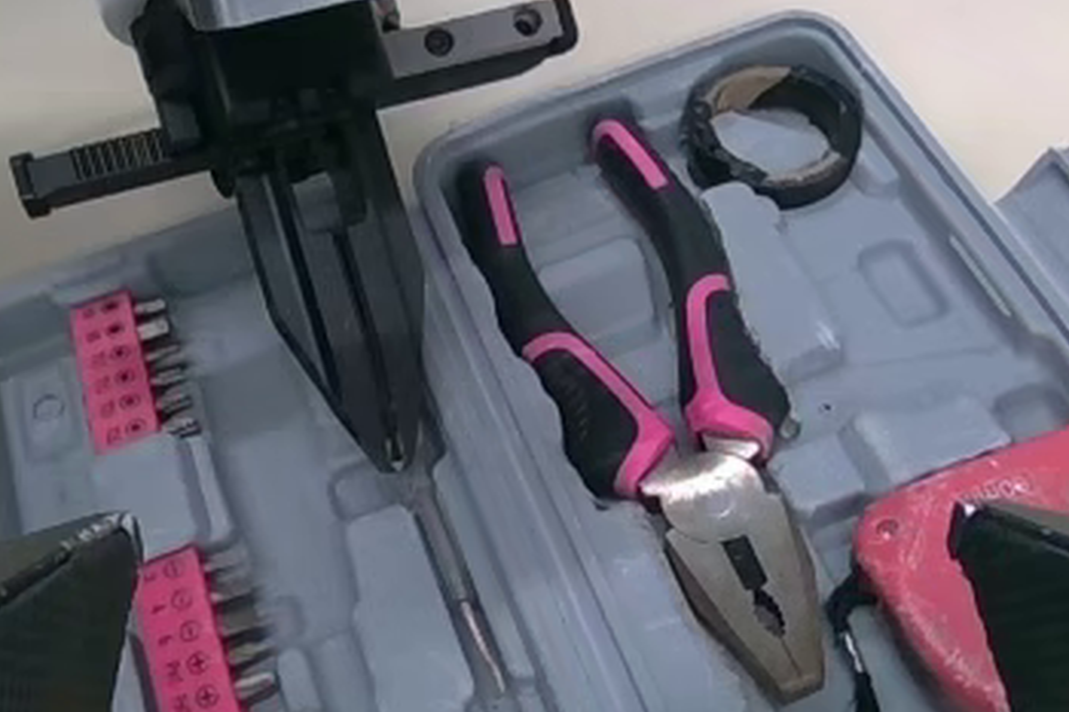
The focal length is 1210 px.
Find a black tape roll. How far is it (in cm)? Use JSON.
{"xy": [746, 87], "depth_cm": 31.2}
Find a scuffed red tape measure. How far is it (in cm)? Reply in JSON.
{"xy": [190, 676], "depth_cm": 24.9}
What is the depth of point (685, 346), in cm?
27.0
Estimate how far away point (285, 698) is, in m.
0.249
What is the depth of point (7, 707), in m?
0.073
